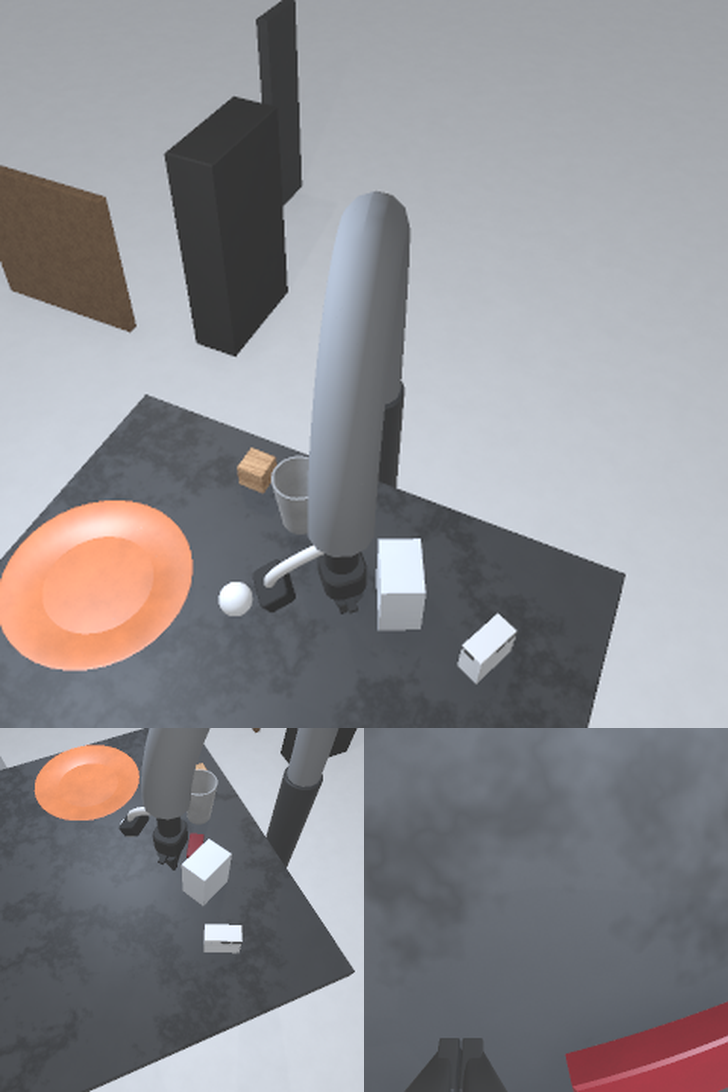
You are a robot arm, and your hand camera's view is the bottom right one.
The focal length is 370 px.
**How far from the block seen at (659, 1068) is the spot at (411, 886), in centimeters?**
8.8 centimeters

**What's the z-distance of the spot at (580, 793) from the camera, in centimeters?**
8.3 centimeters

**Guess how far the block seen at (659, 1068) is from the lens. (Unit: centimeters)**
10.3 centimeters

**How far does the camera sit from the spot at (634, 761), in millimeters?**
81 millimeters

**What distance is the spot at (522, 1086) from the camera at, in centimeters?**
12.1 centimeters

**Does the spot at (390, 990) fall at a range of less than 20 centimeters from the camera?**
yes

